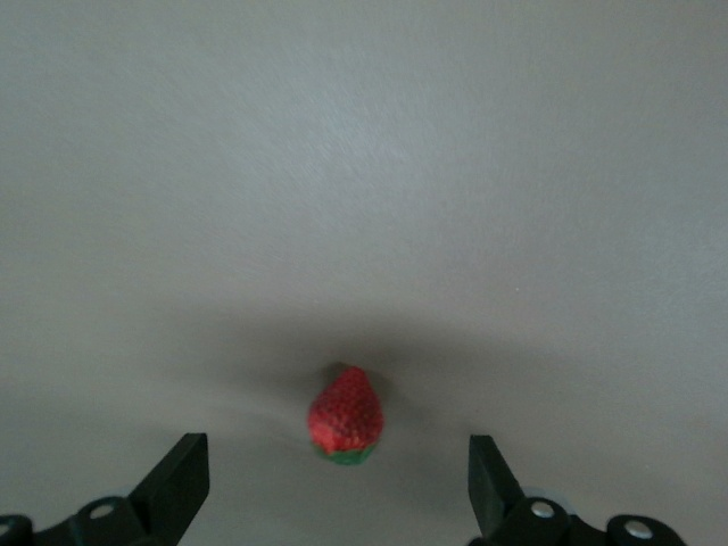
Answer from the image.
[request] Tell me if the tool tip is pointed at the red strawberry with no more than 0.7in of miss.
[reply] Yes
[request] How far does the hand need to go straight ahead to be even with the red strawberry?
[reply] Around 0.4in
